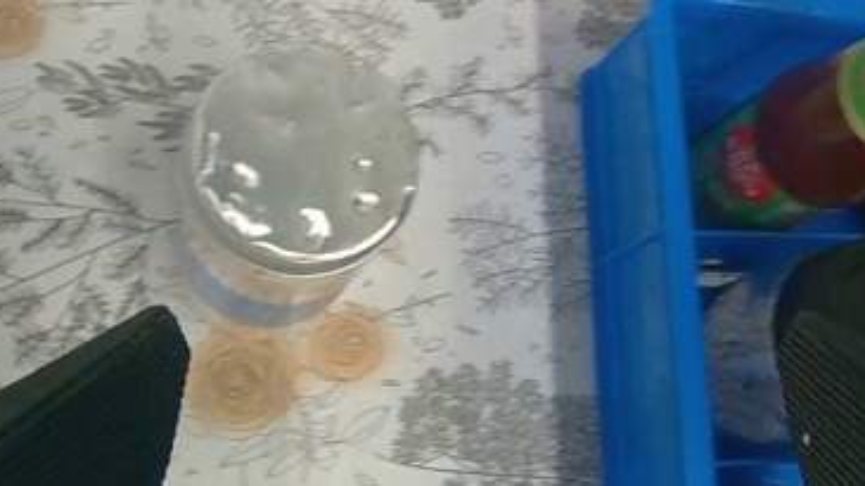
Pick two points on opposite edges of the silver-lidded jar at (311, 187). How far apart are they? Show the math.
True size ≈ 5.4 cm
Edges: (186, 179), (413, 194)
Apparent size = √((413 - 186)² + (194 - 179)²) = 227 px
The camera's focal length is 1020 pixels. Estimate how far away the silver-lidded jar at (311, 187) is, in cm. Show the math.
Depth = focal length · true size / apparent size = 1020 · 5.4 / 227 = 24.3 cm
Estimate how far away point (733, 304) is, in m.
0.365
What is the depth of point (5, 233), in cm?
36.3
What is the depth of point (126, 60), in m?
0.391
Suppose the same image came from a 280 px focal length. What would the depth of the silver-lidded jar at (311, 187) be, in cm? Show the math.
Depth = focal length · true size / apparent size = 280 · 5.4 / 227 = 6.7 cm
